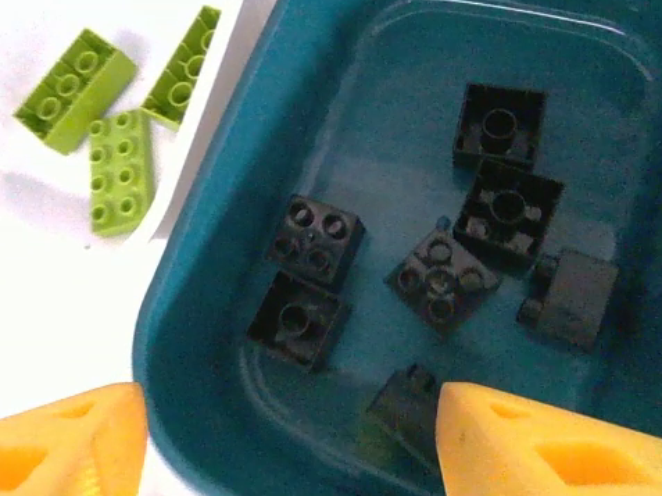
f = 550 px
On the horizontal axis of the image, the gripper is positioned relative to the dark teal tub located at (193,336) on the right.
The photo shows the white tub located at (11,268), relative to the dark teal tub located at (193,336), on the left.
